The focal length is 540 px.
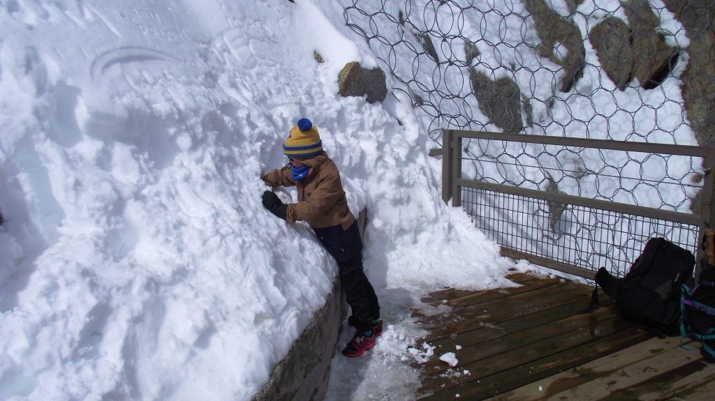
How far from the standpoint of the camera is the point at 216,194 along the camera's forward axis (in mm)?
2354

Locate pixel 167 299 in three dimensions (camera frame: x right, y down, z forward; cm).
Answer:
(-64, 33, 181)

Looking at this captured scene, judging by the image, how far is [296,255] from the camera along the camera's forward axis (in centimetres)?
246

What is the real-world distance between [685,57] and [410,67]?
3727 mm

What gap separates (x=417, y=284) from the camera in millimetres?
3666

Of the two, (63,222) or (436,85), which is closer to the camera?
(63,222)

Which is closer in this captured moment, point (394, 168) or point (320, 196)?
point (320, 196)

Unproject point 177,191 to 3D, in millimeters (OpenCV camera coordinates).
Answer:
(-749, -38, 2252)

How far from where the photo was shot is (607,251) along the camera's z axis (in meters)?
3.86

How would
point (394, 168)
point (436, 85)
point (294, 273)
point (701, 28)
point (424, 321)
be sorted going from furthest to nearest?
1. point (701, 28)
2. point (436, 85)
3. point (394, 168)
4. point (424, 321)
5. point (294, 273)

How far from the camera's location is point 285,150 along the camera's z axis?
8.82ft

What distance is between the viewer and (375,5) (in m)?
5.55

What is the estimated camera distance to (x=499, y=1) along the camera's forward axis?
6637mm

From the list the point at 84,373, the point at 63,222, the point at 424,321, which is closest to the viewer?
the point at 84,373

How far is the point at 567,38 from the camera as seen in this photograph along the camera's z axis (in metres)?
6.75

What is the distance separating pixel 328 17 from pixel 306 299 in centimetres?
320

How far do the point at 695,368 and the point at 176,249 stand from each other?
8.35ft

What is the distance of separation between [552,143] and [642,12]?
420cm

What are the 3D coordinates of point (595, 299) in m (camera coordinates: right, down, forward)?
(1.44, 0.60, 3.28)

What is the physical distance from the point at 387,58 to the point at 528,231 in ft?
6.90

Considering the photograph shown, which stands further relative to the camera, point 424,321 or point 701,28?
point 701,28

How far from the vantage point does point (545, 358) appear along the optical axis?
9.23ft

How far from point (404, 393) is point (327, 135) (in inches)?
73.2
